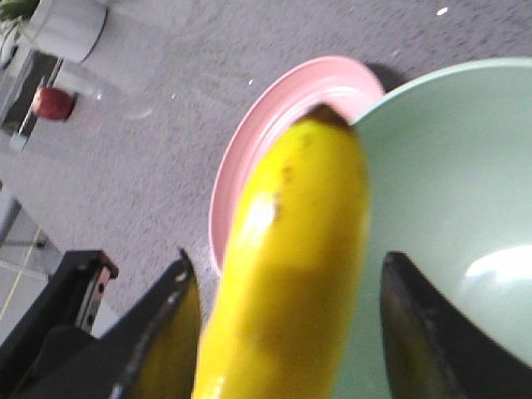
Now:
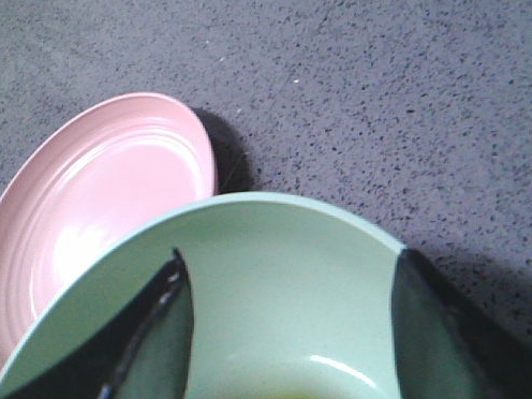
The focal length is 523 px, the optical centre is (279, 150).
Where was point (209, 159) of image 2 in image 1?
[378, 91]
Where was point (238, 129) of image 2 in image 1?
[398, 68]
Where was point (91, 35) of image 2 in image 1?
[253, 38]
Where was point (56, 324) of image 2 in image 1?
hidden
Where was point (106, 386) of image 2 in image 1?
on the gripper
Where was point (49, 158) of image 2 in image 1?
[247, 137]
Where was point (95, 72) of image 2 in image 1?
[264, 64]
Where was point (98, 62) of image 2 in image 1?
[264, 56]
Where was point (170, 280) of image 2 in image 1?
on the gripper
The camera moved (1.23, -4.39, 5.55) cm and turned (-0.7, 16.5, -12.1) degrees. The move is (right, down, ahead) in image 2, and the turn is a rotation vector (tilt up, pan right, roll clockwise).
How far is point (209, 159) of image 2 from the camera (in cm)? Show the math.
In image 1: (378, 91)
Lens distortion: small
Without the rotation = (378, 91) rotated by (0.7, -16.5, 12.1) degrees = (238, 91)
Parallax in y = 91 - 159 = -68 px
Pixels from centre = 91 - 150 = -59 px
Depth = (focal length * move down - pixels from centre * move ahead) / parallax = (523 * (-4.39) - (-59) * 5.55) / (-68) = (-2295.97 - (-327.45)) / (-68) = -1968.52 / (-68) = 28.9 cm
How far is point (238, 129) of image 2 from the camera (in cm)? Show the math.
In image 1: (398, 68)
Lens distortion: small
Without the rotation = (398, 68) rotated by (0.7, -16.5, 12.1) degrees = (261, 74)
Parallax in y = 74 - 129 = -55 px
Pixels from centre = 74 - 150 = -76 px
Depth = (focal length * move down - pixels from centre * move ahead) / parallax = (523 * (-4.39) - (-76) * 5.55) / (-55) = (-2295.97 - (-421.8)) / (-55) = -1874.17 / (-55) = 34.1 cm
